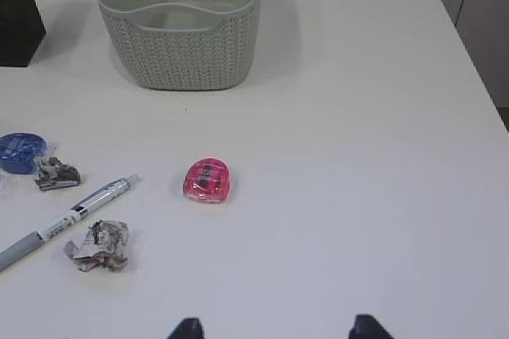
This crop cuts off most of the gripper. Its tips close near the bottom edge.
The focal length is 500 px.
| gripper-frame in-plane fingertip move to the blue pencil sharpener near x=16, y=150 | Left: 219 millimetres; down: 50 millimetres. |
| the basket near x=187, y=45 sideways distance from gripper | Left: 73 millimetres. |
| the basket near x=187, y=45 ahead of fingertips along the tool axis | 404 millimetres. |
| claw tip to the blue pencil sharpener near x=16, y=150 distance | 405 millimetres. |
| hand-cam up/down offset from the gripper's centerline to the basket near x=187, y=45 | Up: 32 millimetres. |
